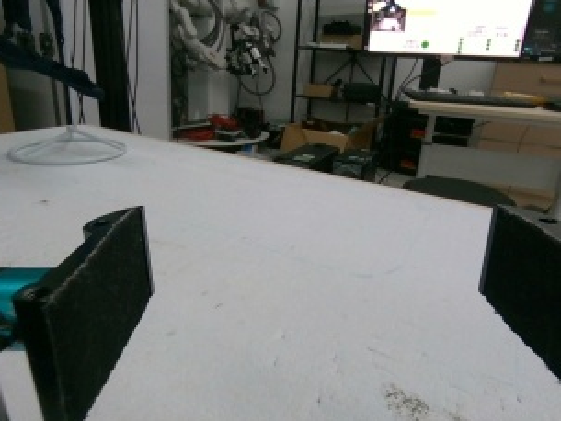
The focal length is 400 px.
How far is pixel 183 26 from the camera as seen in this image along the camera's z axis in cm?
269.4

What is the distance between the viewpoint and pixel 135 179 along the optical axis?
1.391ft

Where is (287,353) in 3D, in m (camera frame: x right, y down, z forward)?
(0.003, 0.069, 0.192)

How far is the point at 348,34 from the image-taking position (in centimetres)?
299.2

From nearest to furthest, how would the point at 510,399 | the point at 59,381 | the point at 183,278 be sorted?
the point at 59,381, the point at 510,399, the point at 183,278

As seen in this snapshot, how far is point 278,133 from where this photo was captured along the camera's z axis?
340.1 centimetres

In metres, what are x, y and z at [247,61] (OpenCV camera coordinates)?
(-0.254, -1.132, 3.032)

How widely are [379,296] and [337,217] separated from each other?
0.400 ft

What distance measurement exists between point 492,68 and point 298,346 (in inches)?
110.16

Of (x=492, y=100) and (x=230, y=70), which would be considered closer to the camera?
(x=492, y=100)

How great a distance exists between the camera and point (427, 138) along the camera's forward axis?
1.72 m

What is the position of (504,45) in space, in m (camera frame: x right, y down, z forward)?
(0.854, -0.632, 1.527)

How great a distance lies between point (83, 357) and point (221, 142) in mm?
3015

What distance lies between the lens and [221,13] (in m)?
2.91

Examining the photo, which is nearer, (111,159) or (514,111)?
(111,159)

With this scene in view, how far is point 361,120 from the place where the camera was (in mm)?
3171

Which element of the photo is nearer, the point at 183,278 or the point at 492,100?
the point at 183,278

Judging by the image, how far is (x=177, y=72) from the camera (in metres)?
3.00

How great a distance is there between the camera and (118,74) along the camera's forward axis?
52.09 inches

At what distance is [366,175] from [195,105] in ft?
5.96

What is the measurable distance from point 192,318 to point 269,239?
107mm

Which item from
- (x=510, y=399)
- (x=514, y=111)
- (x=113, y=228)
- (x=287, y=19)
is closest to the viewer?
(x=113, y=228)

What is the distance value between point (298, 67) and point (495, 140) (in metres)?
1.81
